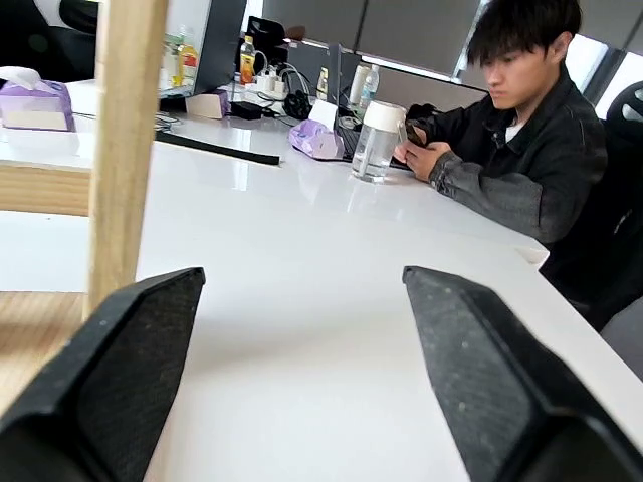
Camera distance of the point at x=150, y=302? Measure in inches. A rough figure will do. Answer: about 3 in
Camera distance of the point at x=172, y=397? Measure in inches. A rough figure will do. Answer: about 3 in
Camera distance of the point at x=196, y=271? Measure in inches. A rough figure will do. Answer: about 4 in
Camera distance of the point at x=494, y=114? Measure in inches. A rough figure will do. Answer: about 31 in
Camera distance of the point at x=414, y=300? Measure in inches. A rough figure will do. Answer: about 4 in
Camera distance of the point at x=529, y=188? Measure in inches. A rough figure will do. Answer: about 22 in
